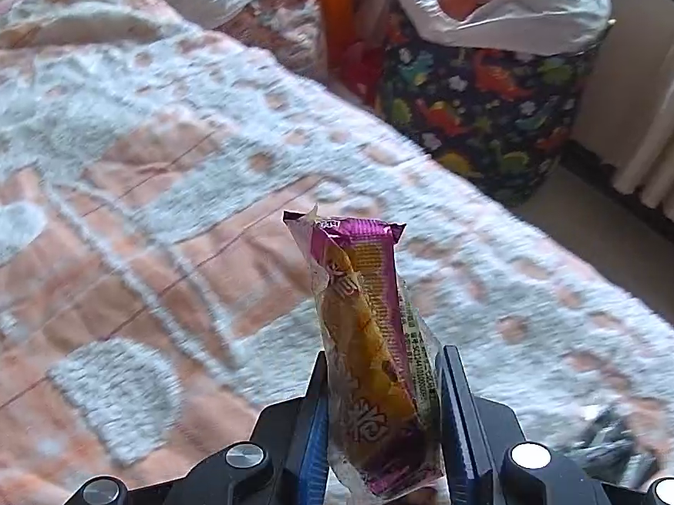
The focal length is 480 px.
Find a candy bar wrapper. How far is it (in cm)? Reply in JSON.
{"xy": [383, 389], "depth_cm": 9.9}
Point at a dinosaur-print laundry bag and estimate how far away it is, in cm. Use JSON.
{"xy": [495, 114], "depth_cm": 99.3}
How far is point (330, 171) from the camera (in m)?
0.278
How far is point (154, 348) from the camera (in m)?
0.181
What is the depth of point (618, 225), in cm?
125.0
